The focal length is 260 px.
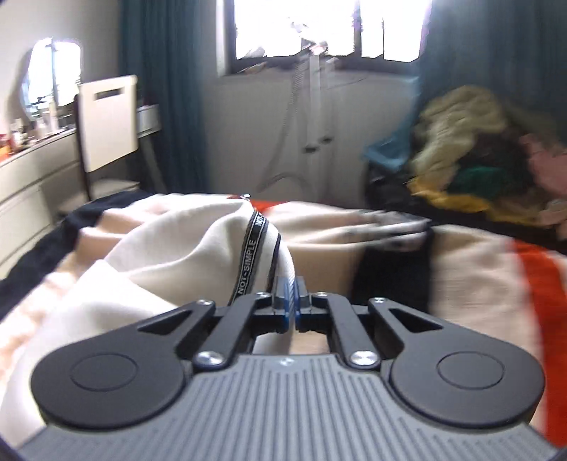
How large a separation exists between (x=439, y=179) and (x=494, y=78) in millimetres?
757

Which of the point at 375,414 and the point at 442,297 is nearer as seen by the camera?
the point at 375,414

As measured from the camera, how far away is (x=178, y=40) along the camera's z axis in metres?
1.206

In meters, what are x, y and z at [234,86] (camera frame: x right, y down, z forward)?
(-0.322, -0.796, 1.384)

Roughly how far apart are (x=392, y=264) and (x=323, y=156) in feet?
3.779

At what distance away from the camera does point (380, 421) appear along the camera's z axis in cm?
3.8

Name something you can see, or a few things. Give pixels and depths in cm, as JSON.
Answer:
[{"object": "bed cover", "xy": [478, 270], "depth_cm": 24.6}]

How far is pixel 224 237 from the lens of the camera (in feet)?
0.531

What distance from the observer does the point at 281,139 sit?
4.773 feet

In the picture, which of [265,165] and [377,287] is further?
[265,165]

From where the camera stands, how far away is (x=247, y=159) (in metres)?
1.559

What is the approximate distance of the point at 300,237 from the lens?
0.283 m

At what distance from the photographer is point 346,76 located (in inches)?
47.00

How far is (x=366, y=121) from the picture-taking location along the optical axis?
127.1cm

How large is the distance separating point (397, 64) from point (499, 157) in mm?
780

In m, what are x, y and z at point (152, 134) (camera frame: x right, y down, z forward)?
(-0.876, -0.558, 1.461)

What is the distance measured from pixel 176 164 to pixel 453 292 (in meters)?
1.671

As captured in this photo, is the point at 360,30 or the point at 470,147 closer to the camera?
the point at 470,147
